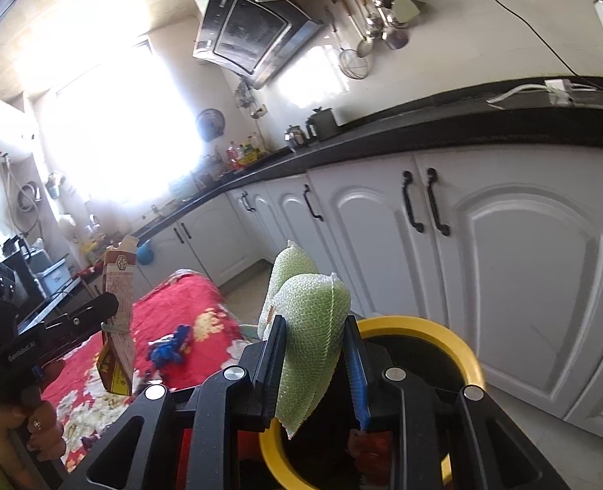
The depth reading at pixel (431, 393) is 0.066 m.
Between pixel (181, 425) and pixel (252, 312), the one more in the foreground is pixel (181, 425).
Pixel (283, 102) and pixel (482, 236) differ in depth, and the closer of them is pixel (482, 236).
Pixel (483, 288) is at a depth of 0.404 m.
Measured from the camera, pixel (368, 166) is 0.524 m away.
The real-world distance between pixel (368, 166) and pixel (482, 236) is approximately 0.273 m.
